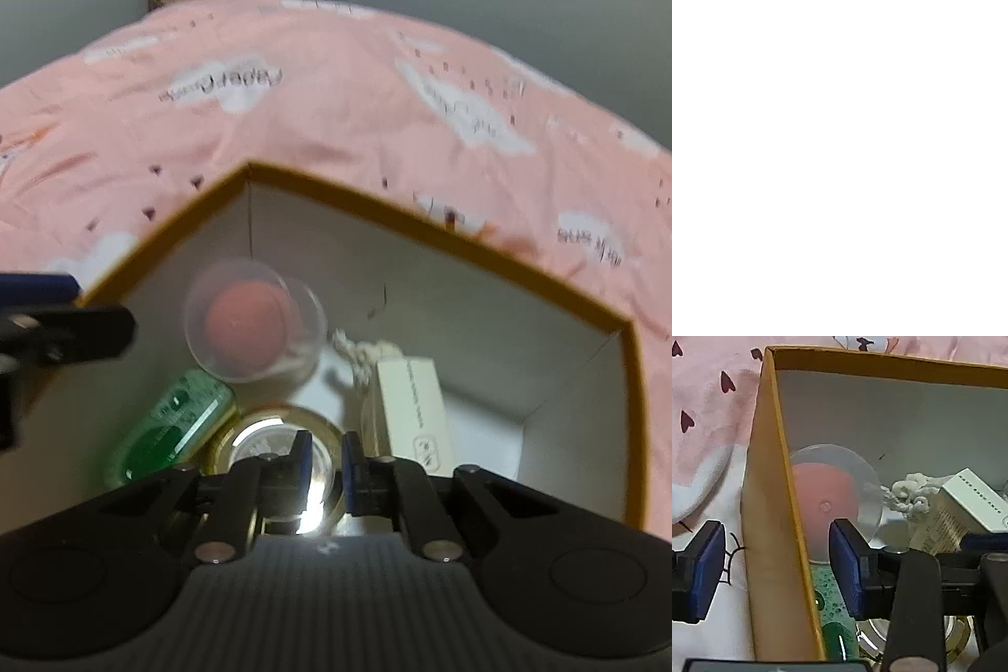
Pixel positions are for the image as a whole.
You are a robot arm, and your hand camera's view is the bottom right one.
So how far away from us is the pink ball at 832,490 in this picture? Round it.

25 cm

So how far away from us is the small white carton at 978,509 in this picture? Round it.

25 cm

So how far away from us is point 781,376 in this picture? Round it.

23 cm

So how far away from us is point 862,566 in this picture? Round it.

11 cm

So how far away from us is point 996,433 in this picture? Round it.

31 cm

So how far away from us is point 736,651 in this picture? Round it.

23 cm

